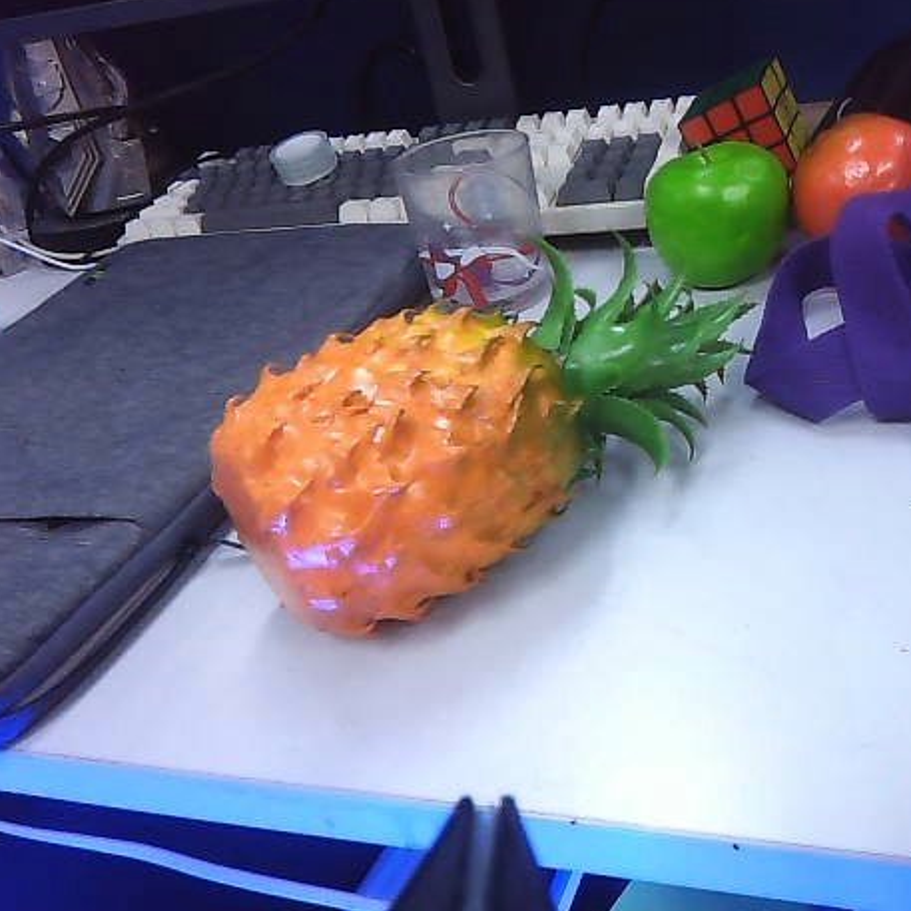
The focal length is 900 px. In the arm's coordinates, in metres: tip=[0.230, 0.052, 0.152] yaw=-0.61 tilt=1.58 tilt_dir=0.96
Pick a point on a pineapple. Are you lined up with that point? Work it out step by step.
Pineapple: pixel (407, 467)
Spot straight below the gripper: below the picture
Gap right in the picture ~ -0.059 m
Gap up in the picture ~ 0.184 m
Picture right, in the arm's axes = (cos(yaw), sin(yaw)) = (cos(-0.61), sin(-0.61)) = (0.820, -0.573)
Picture up, in the arm's axes = (-sin(yaw), cos(yaw)) = (0.573, 0.820)
Move = gap right * picture right + gap up * picture up = -0.059 * (0.820, -0.573) + 0.184 * (0.573, 0.820) = (0.057, 0.185) m
Goal = tip + move = (0.230, 0.052) + (0.057, 0.185) = (0.287, 0.237) m
Distance to move = sqrt(0.057**2 + 0.185**2) = 0.194 m
Lined up (within 0.02 m)? 0.194 >= 0.02, so no
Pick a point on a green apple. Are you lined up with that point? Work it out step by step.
Green apple: pixel (720, 210)
Spot straight below the gripper: below the picture
Gap right in the picture ~ 0.069 m
Gap up in the picture ~ 0.425 m
Picture right, in the arm's axes = (cos(yaw), sin(yaw)) = (cos(-0.61), sin(-0.61)) = (0.820, -0.573)
Picture up, in the arm's axes = (-sin(yaw), cos(yaw)) = (0.573, 0.820)
Move = gap right * picture right + gap up * picture up = 0.069 * (0.820, -0.573) + 0.425 * (0.573, 0.820) = (0.300, 0.309) m
Goal = tip + move = (0.230, 0.052) + (0.300, 0.309) = (0.530, 0.361) m
Distance to move = sqrt(0.300**2 + 0.309**2) = 0.431 m
Lined up (within 0.02 m)? 0.431 >= 0.02, so no
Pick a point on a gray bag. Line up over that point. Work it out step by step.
Gray bag: pixel (80, 445)
Spot straight below the gripper: below the picture
Gap right in the picture ~ -0.261 m
Gap up in the picture ~ 0.321 m
Picture right, in the arm's axes = (cos(yaw), sin(yaw)) = (cos(-0.61), sin(-0.61)) = (0.820, -0.573)
Picture up, in the arm's axes = (-sin(yaw), cos(yaw)) = (0.573, 0.820)
Move = gap right * picture right + gap up * picture up = -0.261 * (0.820, -0.573) + 0.321 * (0.573, 0.820) = (-0.030, 0.413) m
Goal = tip + move = (0.230, 0.052) + (-0.030, 0.413) = (0.200, 0.465) m
Distance to move = sqrt((-0.030)**2 + 0.413**2) = 0.414 m
Lined up before moving (within 0.02 m)? 0.414 >= 0.02, so no
